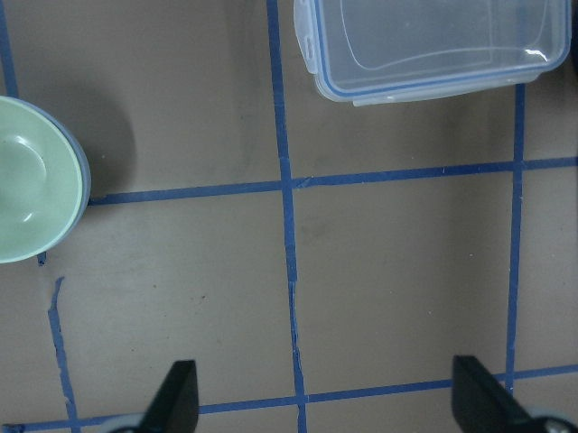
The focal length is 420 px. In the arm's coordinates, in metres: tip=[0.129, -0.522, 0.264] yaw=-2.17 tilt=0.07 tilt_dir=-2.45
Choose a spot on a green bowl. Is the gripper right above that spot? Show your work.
Green bowl: pixel (32, 179)
Spot straight below the gripper: (286, 239)
Offset right in the image: about -0.237 m
Offset up in the image: about 0.069 m
Image right, in the arm's axes = (cos(yaw), sin(yaw)) = (cos(-2.17), sin(-2.17)) = (-0.564, -0.826)
Image up, in the arm's axes = (-sin(yaw), cos(yaw)) = (0.826, -0.564)
Move = offset right * image right + offset up * image up = -0.237 * (-0.564, -0.826) + 0.069 * (0.826, -0.564) = (0.191, 0.157) m
Goal = tip + move = (0.129, -0.522) + (0.191, 0.157) = (0.320, -0.365) m
Distance to move = sqrt(0.191^2 + 0.157^2) = 0.247 m
Lined up (within 0.02 m)? 0.247 >= 0.02, so no
